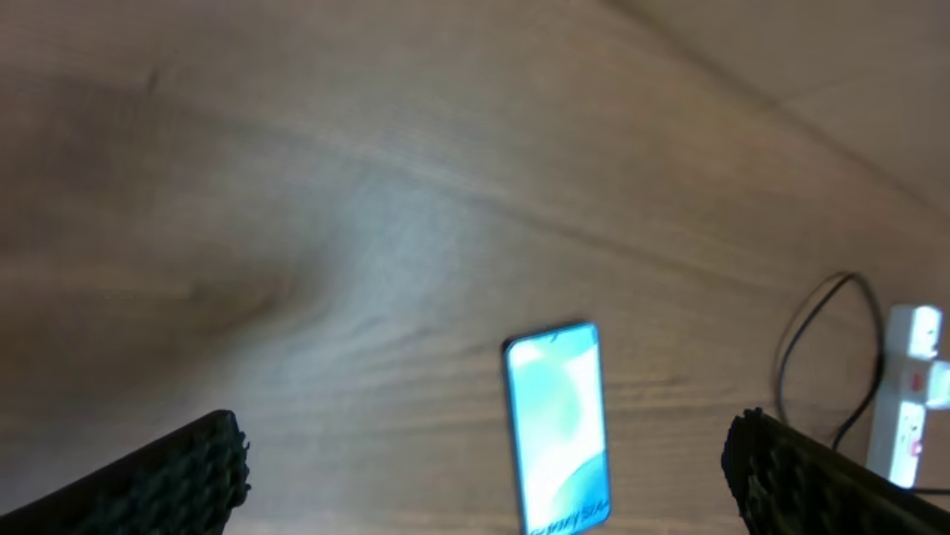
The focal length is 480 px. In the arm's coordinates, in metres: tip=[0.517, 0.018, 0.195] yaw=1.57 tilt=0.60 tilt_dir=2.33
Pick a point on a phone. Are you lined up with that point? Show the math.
Phone: pixel (552, 357)
Spot straight below the gripper: (319, 307)
Offset right in the picture ≈ 0.153 m
Offset up in the picture ≈ -0.042 m
Picture right, in the arm's axes = (cos(yaw), sin(yaw)) = (cos(1.57), sin(1.57)) = (0.001, 1.000)
Picture up, in the arm's axes = (-sin(yaw), cos(yaw)) = (-1.000, 0.001)
Move = offset right × picture right + offset up × picture up = 0.153 × (0.001, 1.000) + (-0.042) × (-1.000, 0.001) = (0.042, 0.153) m
Target = tip + move = (0.517, 0.018) + (0.042, 0.153) = (0.559, 0.171) m
Length of the move = √(0.042² + 0.153²) = 0.159 m
Lined up (within 0.02 m)? 0.159 ≥ 0.02, so no
